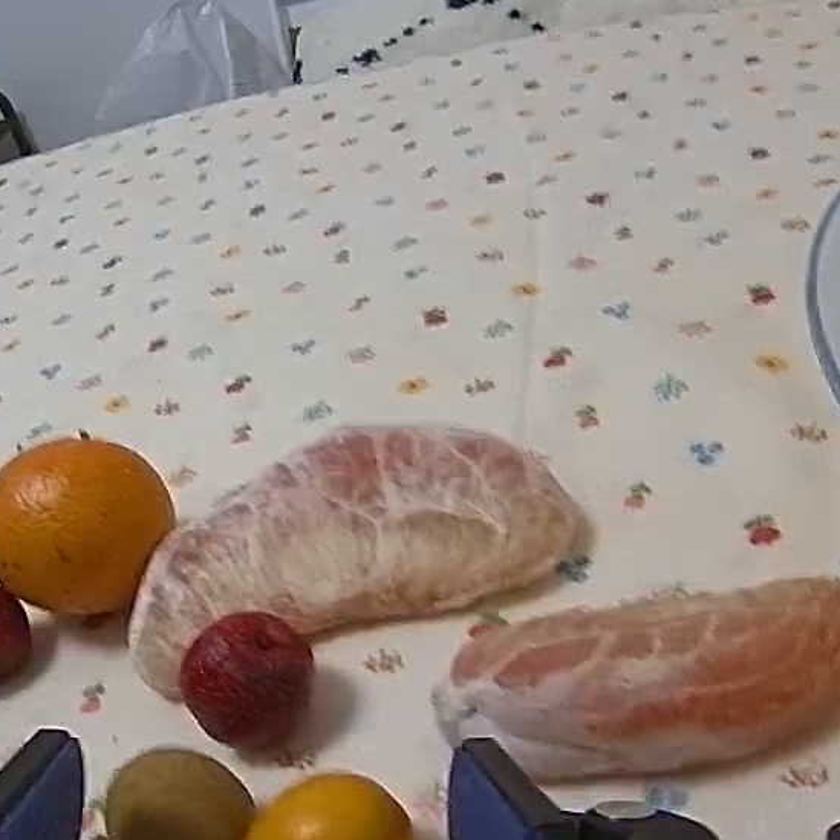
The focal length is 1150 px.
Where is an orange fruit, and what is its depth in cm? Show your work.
Pixel: (80, 513)
Edges: (28, 603), (116, 444)
Apparent span = √((116 - 28)² + (603 - 444)²) = 182 px
Physical span ≈ 3.8 cm
Distance from the camera = focal length · physical span / apparent span = 1150 · 3.8 / 182 = 24.0 cm
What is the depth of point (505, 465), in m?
0.219
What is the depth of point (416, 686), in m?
0.204
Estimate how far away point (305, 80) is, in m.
0.796
